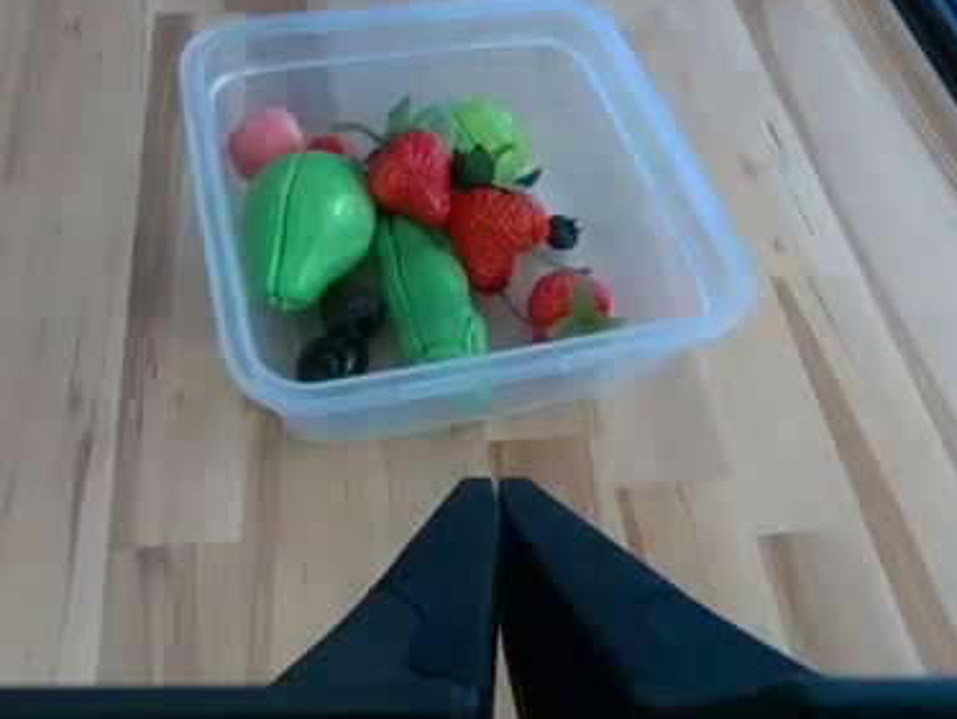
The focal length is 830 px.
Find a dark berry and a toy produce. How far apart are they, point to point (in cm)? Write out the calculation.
Dark berry: pixel (333, 359), depth ≈ 31.0 cm
Toy produce: pixel (441, 328), depth ≈ 30.2 cm
Gap across the image ≈ 4.1 cm
Depth gap = 31.0 - 30.2 = 0.8 cm
Distance = sqrt(gap across the image^2 + depth gap^2) = sqrt(4.1^2 + 0.8^2) = 4.2 cm
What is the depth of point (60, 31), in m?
0.402
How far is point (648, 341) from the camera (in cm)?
26.2
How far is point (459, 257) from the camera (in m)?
0.328
